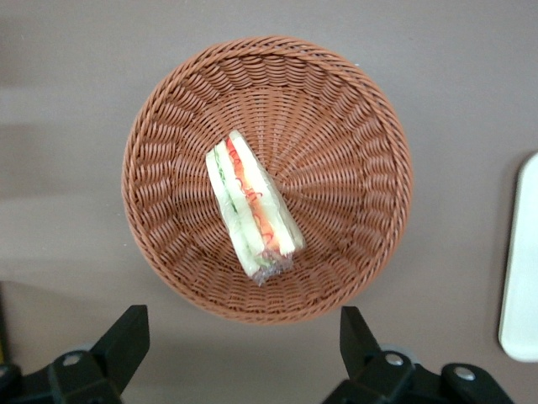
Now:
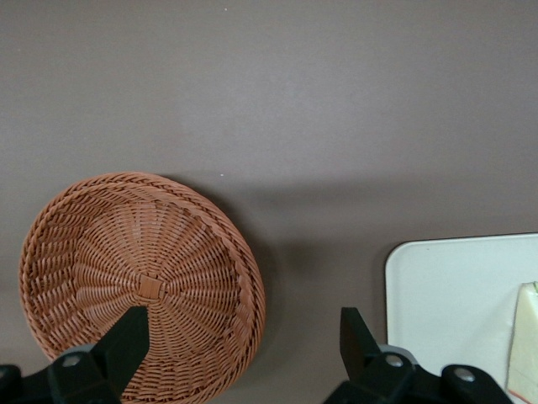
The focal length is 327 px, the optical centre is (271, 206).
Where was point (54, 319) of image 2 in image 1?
[154, 218]
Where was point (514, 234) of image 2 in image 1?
out of view
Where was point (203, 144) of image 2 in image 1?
[342, 26]
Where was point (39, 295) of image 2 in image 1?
[142, 187]
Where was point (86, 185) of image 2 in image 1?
[223, 50]
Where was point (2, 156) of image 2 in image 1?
[98, 26]
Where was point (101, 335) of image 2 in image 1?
[198, 243]
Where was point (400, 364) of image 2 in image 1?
on the gripper
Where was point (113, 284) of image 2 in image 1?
hidden
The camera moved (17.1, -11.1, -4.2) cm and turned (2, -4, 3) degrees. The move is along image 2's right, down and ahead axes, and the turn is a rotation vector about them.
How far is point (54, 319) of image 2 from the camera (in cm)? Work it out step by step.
Match in image 1: (154, 218)
Lens distortion: small
Corrected for the turn = (154, 218) rotated by (-2, 4, -3) degrees = (180, 234)
Shift in x = 180 - 54 = 126 px
Pixels from centre = 180 - 271 = -91 px
Depth = (focal length * move right - pixels from centre * move ahead) / shift = (327 * 17.1 - (-91) * (-4.2)) / 126 = (5591.7 - 382.2) / 126 = 5209.5 / 126 = 41.3 cm
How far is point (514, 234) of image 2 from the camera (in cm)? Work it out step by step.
Match in image 1: out of view, so can't triangulate
Depth: about 37.6 cm
